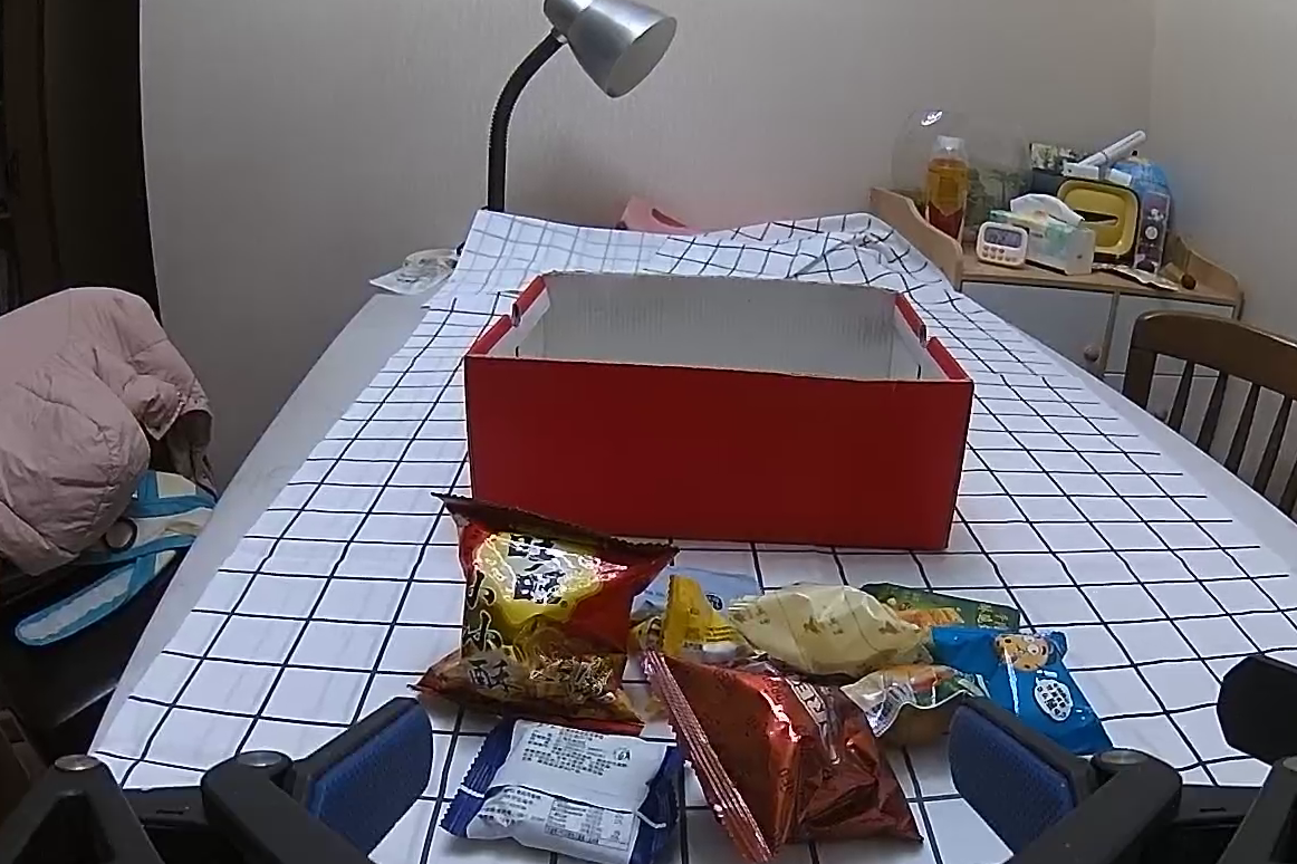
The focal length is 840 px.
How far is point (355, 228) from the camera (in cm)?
124.8
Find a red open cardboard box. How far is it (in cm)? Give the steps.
Location: (719, 456)
Endpoints: (463, 397), (969, 421)
Span in the image = √((969 - 463)² + (421 - 397)²) = 507 px
True span ≈ 27.9 cm
Distance = focal length × true span / span in the image = 840 × 27.9 / 507 = 46.2 cm
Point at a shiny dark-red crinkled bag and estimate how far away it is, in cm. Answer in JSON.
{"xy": [791, 746], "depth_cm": 26.0}
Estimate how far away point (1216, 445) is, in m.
1.149
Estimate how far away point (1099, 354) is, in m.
1.207
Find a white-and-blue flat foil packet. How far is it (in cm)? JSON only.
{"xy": [568, 796], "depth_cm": 29.1}
